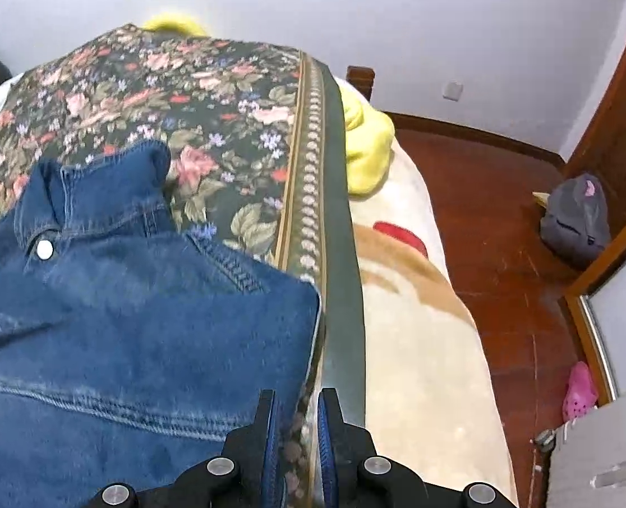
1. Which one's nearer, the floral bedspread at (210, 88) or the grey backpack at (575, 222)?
The floral bedspread
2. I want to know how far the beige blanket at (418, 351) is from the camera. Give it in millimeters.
229 mm
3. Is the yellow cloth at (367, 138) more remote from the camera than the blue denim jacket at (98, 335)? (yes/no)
Yes
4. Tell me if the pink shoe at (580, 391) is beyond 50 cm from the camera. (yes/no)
Yes
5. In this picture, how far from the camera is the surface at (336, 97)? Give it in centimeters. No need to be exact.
46 cm
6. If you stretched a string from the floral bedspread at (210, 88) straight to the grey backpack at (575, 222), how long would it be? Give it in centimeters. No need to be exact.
133 cm
